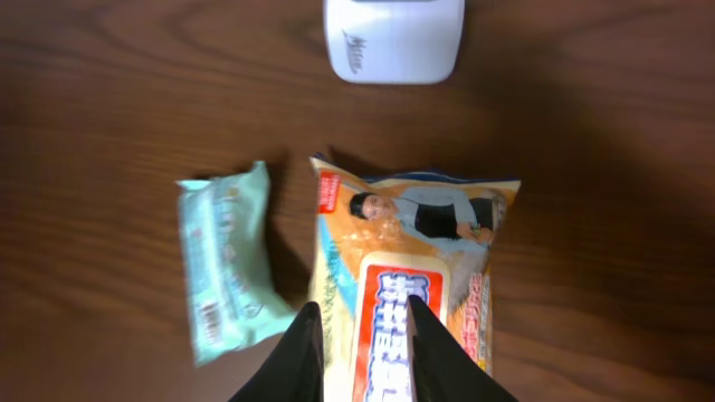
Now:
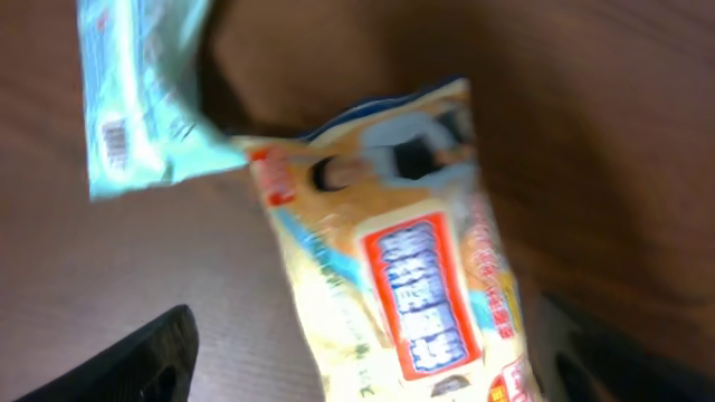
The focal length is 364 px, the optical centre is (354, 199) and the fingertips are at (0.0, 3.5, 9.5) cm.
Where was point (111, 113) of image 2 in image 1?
[206, 299]
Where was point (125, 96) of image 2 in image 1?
[214, 288]
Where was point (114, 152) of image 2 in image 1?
[210, 329]
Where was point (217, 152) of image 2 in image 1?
[282, 320]
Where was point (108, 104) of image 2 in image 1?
[204, 294]
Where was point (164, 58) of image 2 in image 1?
[236, 258]
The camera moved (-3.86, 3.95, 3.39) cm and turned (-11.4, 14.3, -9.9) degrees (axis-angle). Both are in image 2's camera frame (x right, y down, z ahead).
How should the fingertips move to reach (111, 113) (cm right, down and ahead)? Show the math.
Same point in image 1: (206, 299)
Lens distortion: small
With the camera's turn undone = (206, 299) rotated by (11.4, -14.3, 9.9) degrees = (81, 195)
Shift in y = 195 - 113 = 82 px
Pixels from centre = 195 - 199 = -4 px
Depth = (focal length * move down - pixels from centre * move ahead) / shift = (364 * 3.95 - (-4) * 3.39) / 82 = (1437.8 - (-13.56)) / 82 = 1451.36 / 82 = 17.7 cm
Right of the camera: about -12.0 cm
Down from the camera: about -4.2 cm
Offset = (right, down, depth) - fingertips = (-12.0, -4.2, 17.7) - (0.0, 3.5, 9.5) = (-12.0, -7.7, 8.2) cm
Between the fingers? no
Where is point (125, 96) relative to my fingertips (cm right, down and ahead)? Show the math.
Same point in image 1: (214, 288)
Lens distortion: small
With the camera's turn undone = (214, 288) rotated by (11.4, -14.3, 9.9) degrees = (92, 185)
Shift in y = 185 - 96 = 89 px
Pixels from centre = 185 - 199 = -14 px
Depth = (focal length * move down - pixels from centre * move ahead) / shift = (364 * 3.95 - (-14) * 3.39) / 89 = (1437.8 - (-47.46)) / 89 = 1485.26 / 89 = 16.7 cm
Right of the camera = (x - centre x) * depth / focal length = (125 - 354) * 16.7 / 364 = -10.5 cm
Down from the camera = (y - centre y) * depth / focal length = (96 - 199) * 16.7 / 364 = -4.7 cm
Offset = (right, down, depth) - fingertips = (-10.5, -4.7, 16.7) - (0.0, 3.5, 9.5) = (-10.5, -8.2, 7.2) cm
Between the fingers? no
